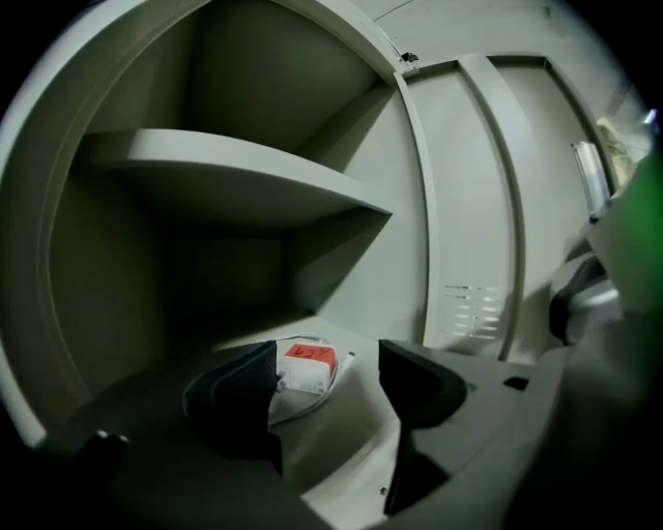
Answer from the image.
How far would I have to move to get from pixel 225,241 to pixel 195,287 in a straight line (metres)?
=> 0.139 m
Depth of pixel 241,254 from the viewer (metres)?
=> 0.391 m
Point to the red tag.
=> 310,353
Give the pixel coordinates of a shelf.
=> 227,177
